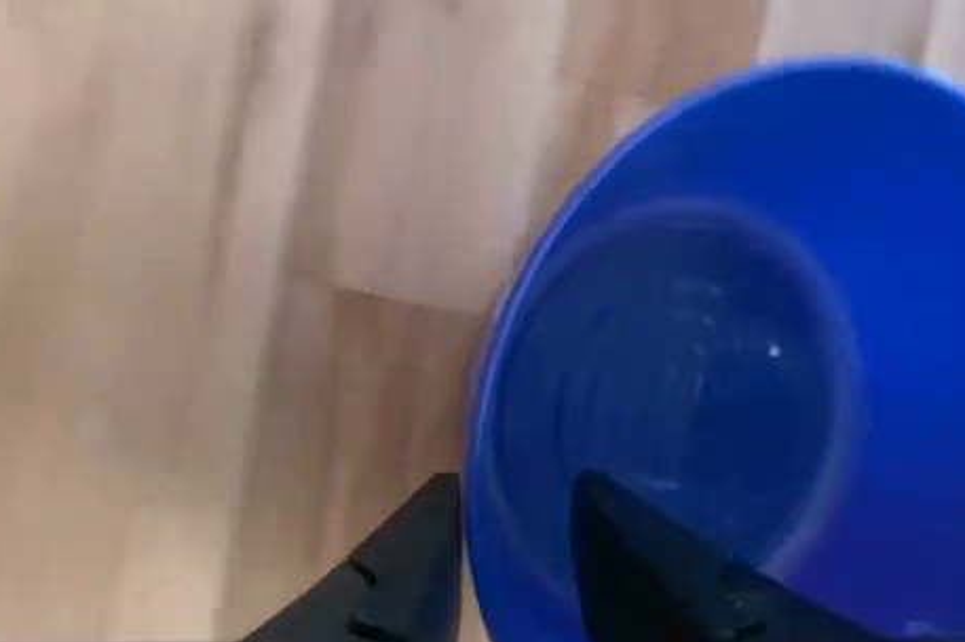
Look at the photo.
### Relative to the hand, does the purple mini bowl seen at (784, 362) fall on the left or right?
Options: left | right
right

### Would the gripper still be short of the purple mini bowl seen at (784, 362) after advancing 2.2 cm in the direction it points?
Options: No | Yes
Yes

